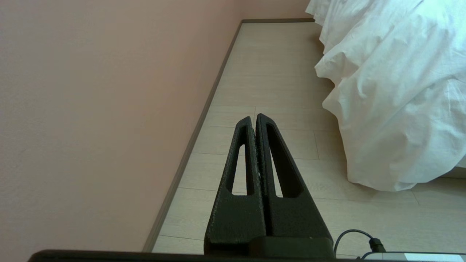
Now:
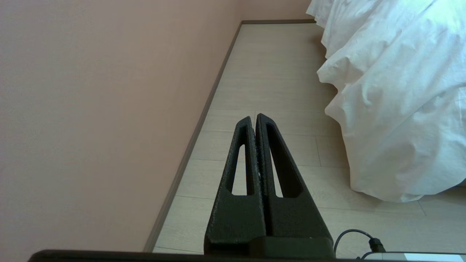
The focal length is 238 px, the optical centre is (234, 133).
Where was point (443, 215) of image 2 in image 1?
[436, 204]
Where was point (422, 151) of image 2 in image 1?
[414, 141]
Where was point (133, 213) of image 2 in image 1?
[139, 202]
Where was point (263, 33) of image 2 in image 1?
[263, 32]
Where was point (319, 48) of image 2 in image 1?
[318, 47]
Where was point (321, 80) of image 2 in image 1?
[318, 75]
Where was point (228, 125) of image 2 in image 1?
[229, 120]
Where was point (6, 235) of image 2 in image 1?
[28, 211]
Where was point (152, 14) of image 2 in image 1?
[156, 11]
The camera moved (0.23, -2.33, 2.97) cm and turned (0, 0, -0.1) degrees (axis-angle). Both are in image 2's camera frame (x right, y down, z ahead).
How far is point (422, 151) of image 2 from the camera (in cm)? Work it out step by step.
In image 1: (414, 141)
Lens distortion: small
Corrected for the turn = (414, 141) rotated by (0, 0, 0.1) degrees = (414, 141)
Parallax in y = 141 - 151 = -10 px
Pixels from centre = 141 - 133 = 8 px
Depth = (focal length × move down - pixels from centre × move ahead) / parallax = (238 × (-2.33) - 8 × 2.97) / (-10) = (-554.54 - 23.76) / (-10) = -578.3 / (-10) = 57.8 cm
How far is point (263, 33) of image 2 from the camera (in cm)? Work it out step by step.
In image 1: (263, 32)
Lens distortion: small
Corrected for the turn = (263, 32) rotated by (0, 0, 0.1) degrees = (263, 32)
Parallax in y = 32 - 33 = -1 px, too small to triangulate
Estimated depth ≈ 239.7 cm
